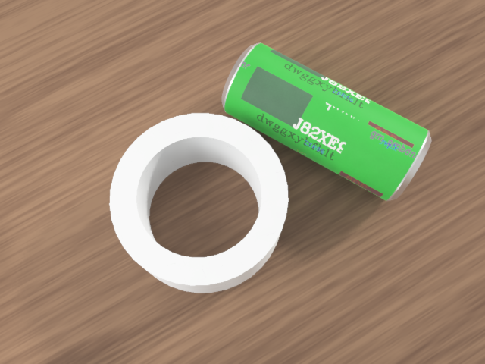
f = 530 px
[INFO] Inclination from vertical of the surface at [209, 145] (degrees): 0
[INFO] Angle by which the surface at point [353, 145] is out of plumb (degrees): 56
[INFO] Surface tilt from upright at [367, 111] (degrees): 70
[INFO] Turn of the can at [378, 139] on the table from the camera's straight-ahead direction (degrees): 60
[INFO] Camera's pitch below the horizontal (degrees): 73
